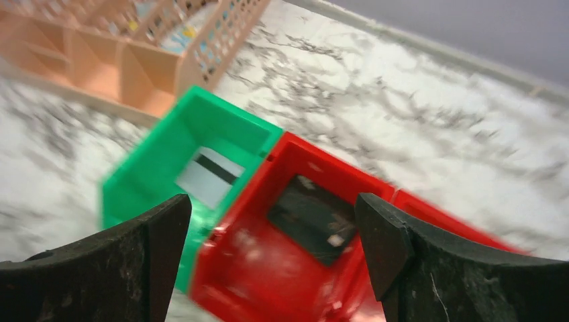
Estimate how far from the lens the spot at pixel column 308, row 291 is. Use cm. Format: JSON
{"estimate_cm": 29.5}

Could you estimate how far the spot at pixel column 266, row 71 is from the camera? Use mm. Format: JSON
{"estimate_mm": 431}

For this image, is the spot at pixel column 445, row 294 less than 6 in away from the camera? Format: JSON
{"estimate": true}

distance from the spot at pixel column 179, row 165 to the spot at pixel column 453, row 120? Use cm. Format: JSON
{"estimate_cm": 35.7}

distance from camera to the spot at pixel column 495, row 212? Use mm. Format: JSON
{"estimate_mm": 326}

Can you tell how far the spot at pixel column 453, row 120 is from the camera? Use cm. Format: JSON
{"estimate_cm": 38.2}

